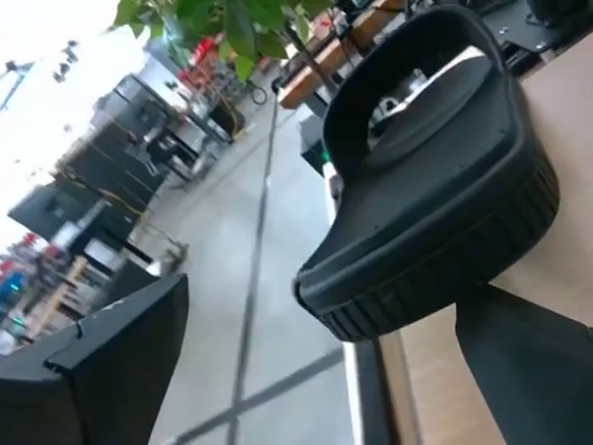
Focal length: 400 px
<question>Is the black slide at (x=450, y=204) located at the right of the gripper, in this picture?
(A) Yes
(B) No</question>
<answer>A</answer>
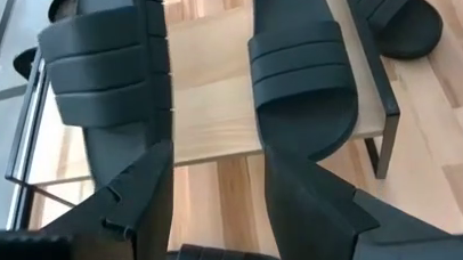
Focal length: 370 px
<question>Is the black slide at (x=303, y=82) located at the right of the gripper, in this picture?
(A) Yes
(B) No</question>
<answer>A</answer>
